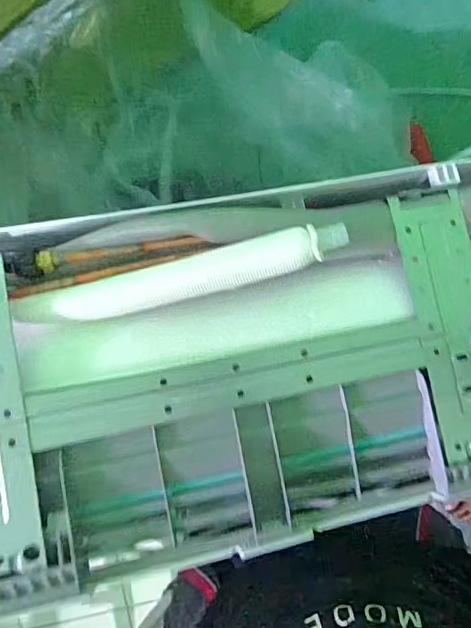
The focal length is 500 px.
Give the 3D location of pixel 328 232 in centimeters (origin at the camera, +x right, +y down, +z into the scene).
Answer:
(6.8, -6.0, 35.9)

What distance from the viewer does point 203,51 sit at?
65.3 cm

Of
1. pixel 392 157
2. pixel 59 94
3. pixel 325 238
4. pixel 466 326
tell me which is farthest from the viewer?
pixel 59 94

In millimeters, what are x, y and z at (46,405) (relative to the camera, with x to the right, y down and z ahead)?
(-132, 63, 370)

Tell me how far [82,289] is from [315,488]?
0.801 ft

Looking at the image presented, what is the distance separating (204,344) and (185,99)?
1.415 ft

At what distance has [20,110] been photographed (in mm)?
703

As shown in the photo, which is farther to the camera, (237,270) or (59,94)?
(59,94)

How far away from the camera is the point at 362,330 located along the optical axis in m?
0.395

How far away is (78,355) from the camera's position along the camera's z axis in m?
0.373

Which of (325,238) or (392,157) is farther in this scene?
(392,157)

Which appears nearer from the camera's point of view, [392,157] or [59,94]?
[392,157]

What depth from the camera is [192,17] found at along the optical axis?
2.139 ft

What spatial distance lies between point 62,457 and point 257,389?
146mm

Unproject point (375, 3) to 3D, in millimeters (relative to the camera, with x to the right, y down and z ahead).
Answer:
(208, -463, 706)

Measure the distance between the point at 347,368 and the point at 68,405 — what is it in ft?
0.683

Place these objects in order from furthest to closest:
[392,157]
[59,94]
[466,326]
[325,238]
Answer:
1. [59,94]
2. [392,157]
3. [466,326]
4. [325,238]

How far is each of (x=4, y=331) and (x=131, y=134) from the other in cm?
39.8

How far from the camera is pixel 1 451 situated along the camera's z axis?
36.2 centimetres

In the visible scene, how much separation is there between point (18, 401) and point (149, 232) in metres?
0.151

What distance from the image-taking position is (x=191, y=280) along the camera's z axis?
1.216 ft

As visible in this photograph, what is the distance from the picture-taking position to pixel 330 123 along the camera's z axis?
0.590 metres

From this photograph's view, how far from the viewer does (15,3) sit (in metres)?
0.731
